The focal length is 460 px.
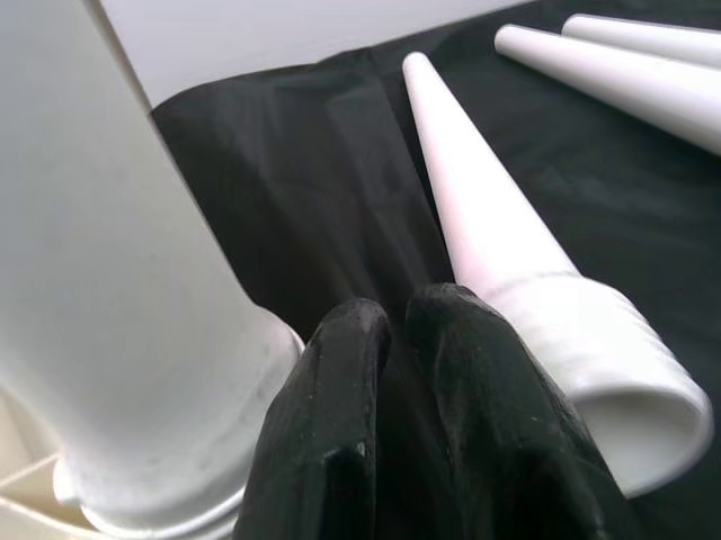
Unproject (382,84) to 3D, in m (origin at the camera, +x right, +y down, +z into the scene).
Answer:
(0.020, -0.162, 0.412)

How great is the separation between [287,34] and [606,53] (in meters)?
0.348

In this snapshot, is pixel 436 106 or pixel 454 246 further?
pixel 436 106

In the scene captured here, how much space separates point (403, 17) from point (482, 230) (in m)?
0.429

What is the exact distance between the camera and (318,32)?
504 mm

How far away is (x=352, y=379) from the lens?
6.6 centimetres

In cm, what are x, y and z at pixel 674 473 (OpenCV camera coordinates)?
(6.6, 4.4, 9.6)

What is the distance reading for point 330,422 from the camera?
0.060 meters

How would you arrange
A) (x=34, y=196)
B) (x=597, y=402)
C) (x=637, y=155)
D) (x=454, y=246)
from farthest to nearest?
1. (x=637, y=155)
2. (x=454, y=246)
3. (x=597, y=402)
4. (x=34, y=196)

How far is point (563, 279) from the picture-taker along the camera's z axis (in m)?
0.112

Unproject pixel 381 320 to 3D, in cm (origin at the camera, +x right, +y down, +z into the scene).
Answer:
(0.4, 1.1, 9.2)

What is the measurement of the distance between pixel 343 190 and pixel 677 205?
0.165 meters

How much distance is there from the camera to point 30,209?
0.064 metres

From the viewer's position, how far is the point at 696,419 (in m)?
0.089

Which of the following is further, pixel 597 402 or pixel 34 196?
pixel 597 402

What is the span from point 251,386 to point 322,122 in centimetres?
31.2

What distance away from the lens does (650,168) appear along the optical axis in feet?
0.736

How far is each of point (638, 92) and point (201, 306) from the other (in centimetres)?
26.4

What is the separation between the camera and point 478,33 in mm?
471

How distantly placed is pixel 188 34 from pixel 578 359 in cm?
55.5

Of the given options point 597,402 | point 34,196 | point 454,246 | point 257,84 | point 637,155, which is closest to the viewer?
point 34,196

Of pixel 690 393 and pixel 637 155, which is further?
pixel 637 155

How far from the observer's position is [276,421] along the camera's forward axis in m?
0.064
